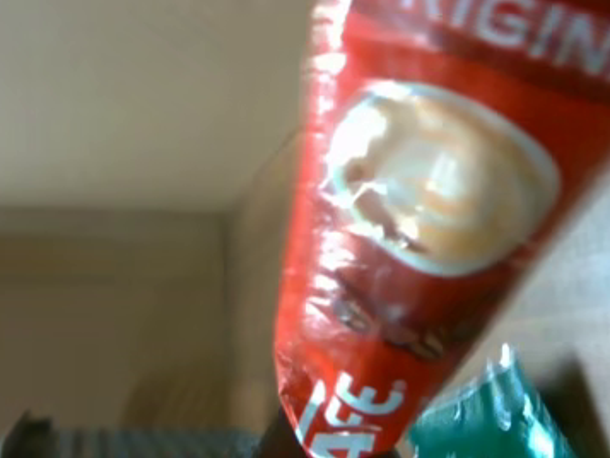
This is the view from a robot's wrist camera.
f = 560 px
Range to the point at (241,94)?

519 millimetres

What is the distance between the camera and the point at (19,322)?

830 millimetres

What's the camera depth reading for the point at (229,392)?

879 millimetres

